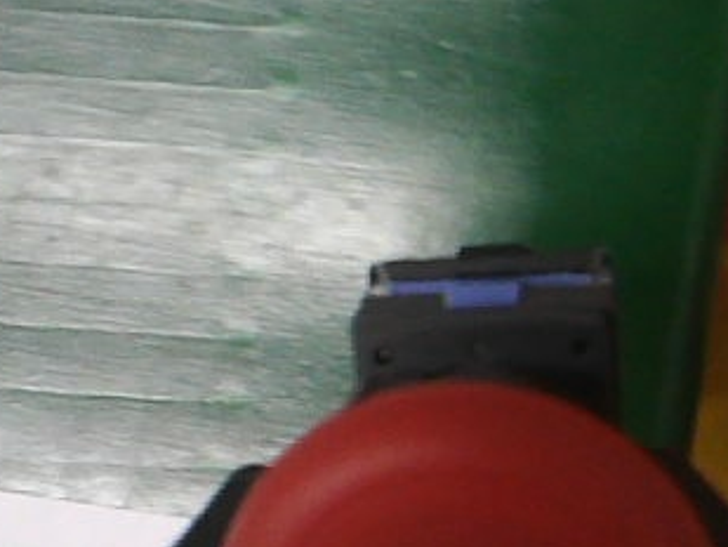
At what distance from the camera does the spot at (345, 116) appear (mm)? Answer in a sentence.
Along the camera's viewing axis, the spot at (345, 116) is 267 mm out.
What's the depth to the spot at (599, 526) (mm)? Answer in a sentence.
The distance from the camera to the spot at (599, 526) is 80 mm.
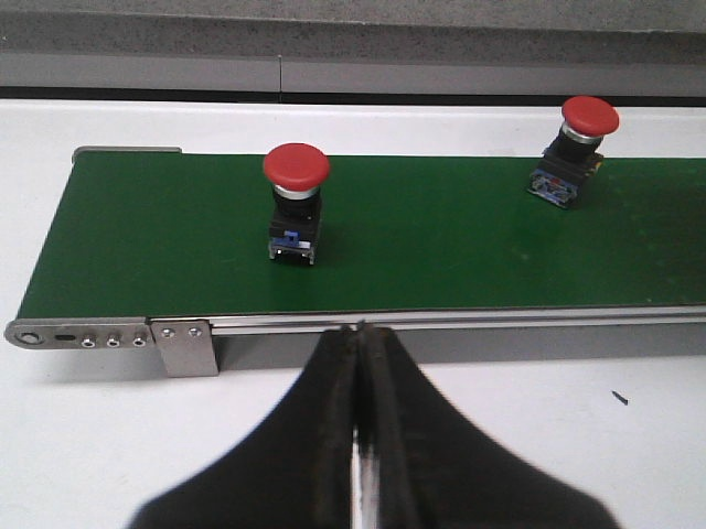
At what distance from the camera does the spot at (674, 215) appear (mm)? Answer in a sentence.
Along the camera's viewing axis, the spot at (674, 215) is 409 mm out.
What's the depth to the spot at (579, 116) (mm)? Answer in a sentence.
The distance from the camera to the spot at (579, 116) is 361 mm.
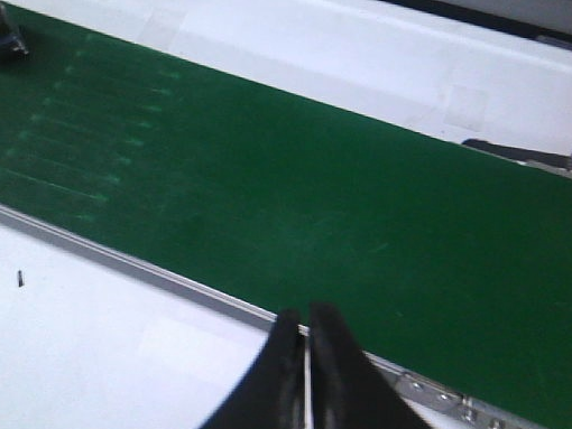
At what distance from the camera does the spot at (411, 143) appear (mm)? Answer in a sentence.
Along the camera's viewing axis, the spot at (411, 143) is 354 mm out.
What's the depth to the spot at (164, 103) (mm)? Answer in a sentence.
The distance from the camera to the spot at (164, 103) is 378 mm.
